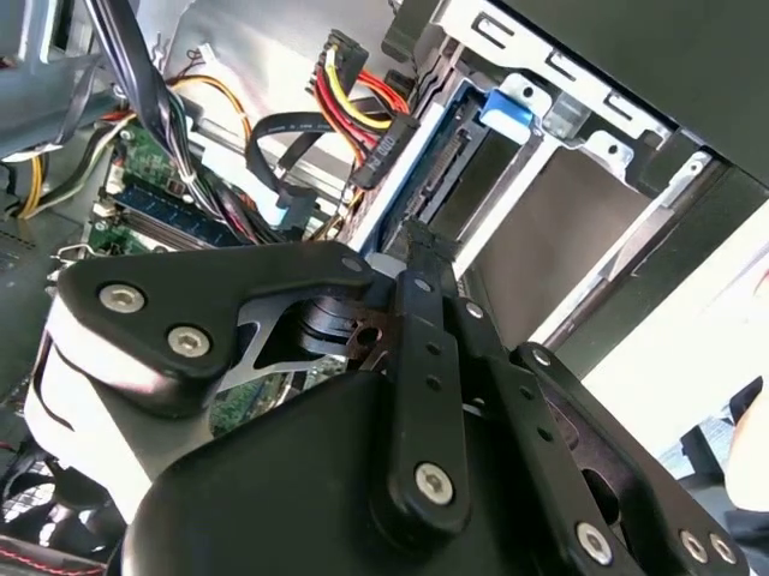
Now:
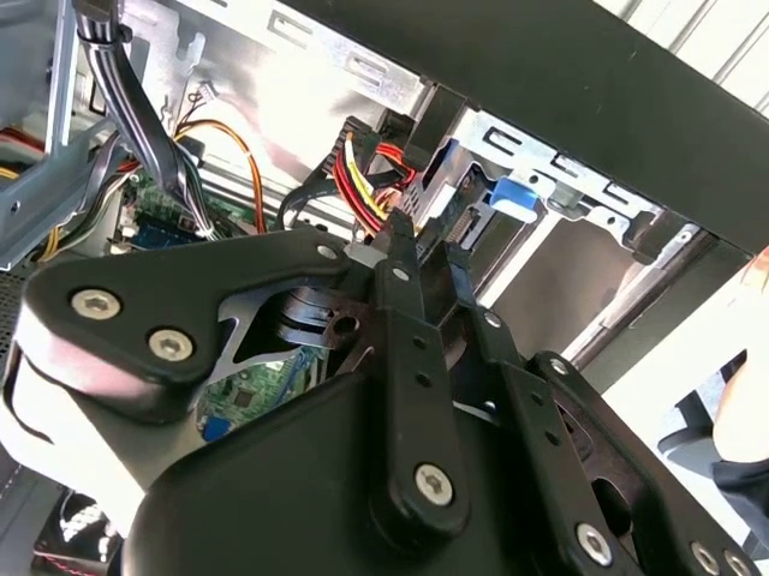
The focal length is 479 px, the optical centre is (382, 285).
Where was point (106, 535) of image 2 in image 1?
[52, 521]
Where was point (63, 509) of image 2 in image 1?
[8, 487]
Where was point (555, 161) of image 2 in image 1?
[551, 59]
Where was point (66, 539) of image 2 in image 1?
[7, 520]
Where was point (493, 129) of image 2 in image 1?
[482, 14]
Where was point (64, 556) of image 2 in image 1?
[4, 536]
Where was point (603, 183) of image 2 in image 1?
[604, 91]
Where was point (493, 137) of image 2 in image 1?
[482, 25]
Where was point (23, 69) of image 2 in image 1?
out of view
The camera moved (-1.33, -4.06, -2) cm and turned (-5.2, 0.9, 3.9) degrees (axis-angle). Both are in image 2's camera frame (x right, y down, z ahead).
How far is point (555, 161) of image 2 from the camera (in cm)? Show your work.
Same point in image 1: (551, 59)
Lens distortion: small
With the camera's turn undone = (551, 59) rotated by (5.2, -0.9, -3.9) degrees = (533, -7)
Shift in y = -7 - 161 = -168 px
Pixels from centre = -7 - 285 = -292 px
Depth = (focal length × move down - pixels from centre × move ahead) / shift = (479 × (-4.06) - (-292) × (-2)) / (-168) = (-1944.74 - 584) / (-168) = -2528.74 / (-168) = 15.1 cm
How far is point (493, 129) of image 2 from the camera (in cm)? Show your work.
Same point in image 1: (482, 14)
Lens distortion: small
With the camera's turn undone = (482, 14) rotated by (5.2, -0.9, -3.9) degrees = (459, -52)
Shift in y = -52 - 129 = -181 px
Pixels from centre = -52 - 285 = -337 px
Depth = (focal length × move down - pixels from centre × move ahead) / shift = (479 × (-4.06) - (-337) × (-2)) / (-181) = (-1944.74 - 674) / (-181) = -2618.74 / (-181) = 14.5 cm
